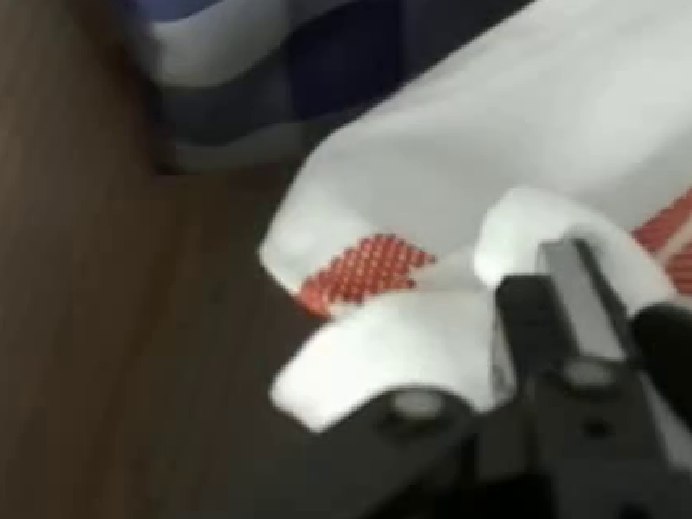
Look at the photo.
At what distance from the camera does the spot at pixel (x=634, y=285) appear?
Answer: 16.2 cm
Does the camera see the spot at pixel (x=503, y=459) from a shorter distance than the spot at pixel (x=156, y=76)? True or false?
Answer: True
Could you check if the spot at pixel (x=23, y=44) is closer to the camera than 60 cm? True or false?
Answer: True
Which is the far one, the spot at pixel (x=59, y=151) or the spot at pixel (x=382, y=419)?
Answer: The spot at pixel (x=59, y=151)
